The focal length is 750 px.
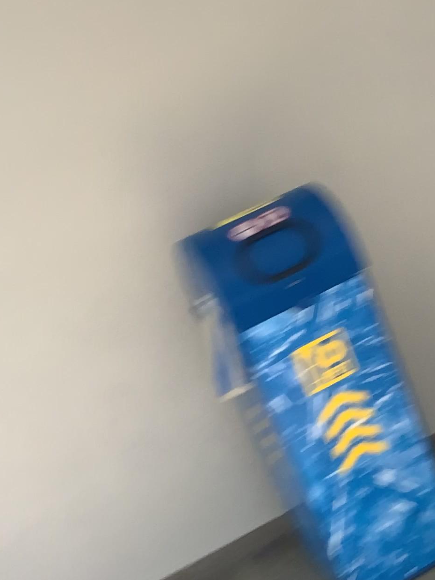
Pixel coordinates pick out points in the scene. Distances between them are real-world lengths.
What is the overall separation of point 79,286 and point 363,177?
952 mm

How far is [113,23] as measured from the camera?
7.02 feet

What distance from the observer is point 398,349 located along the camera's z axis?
2491 millimetres

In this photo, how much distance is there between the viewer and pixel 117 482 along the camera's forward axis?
235 centimetres

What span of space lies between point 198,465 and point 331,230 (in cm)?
94

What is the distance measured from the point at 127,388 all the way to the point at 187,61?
3.25ft

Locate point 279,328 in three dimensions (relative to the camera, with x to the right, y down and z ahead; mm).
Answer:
(151, 95, 1843)

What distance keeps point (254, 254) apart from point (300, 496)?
648mm

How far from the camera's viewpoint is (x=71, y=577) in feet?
7.72

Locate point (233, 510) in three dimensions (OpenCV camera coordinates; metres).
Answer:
(0.05, 0.71, 2.45)

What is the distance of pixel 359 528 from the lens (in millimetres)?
1991

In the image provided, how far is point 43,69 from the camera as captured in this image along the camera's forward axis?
6.95 ft

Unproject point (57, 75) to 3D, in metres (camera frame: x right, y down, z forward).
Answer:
(-0.45, -0.60, 2.13)

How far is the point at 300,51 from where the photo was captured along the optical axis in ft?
7.45

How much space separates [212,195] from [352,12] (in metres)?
0.72

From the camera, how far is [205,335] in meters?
2.29

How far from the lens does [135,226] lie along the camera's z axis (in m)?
2.24
